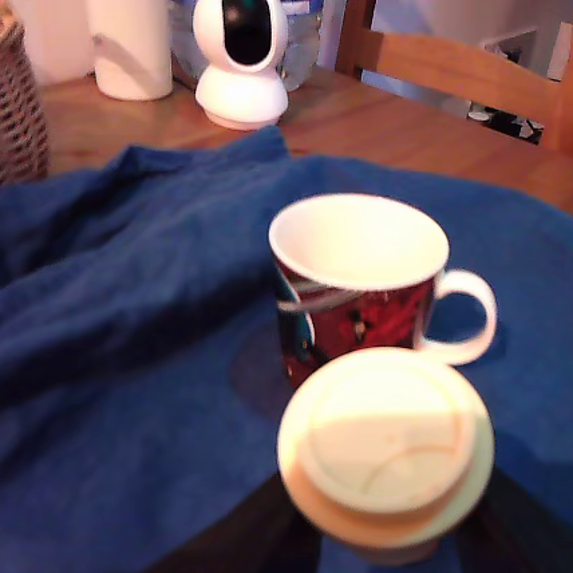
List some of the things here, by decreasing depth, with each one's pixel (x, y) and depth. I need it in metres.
- clear plastic bottle: [301, 66], 0.627 m
- clear plastic bottle: [185, 48], 0.575 m
- white cylindrical container: [131, 38], 0.529 m
- white security camera: [244, 42], 0.502 m
- red mug: [355, 272], 0.309 m

